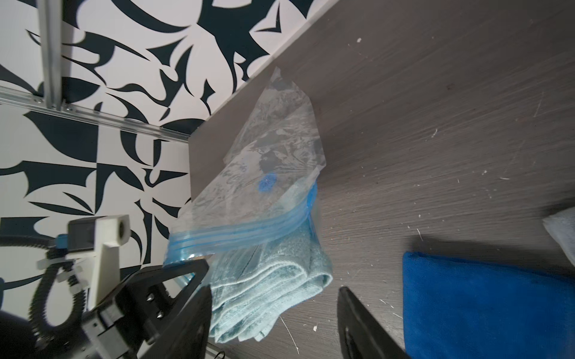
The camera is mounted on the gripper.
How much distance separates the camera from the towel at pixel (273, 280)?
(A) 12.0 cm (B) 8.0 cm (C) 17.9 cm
C
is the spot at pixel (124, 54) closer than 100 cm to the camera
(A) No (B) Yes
B
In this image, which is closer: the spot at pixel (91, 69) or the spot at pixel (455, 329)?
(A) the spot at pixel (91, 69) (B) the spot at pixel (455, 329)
B
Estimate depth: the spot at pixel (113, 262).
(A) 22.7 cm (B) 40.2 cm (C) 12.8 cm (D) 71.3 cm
A
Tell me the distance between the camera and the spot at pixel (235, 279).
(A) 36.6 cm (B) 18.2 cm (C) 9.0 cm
B
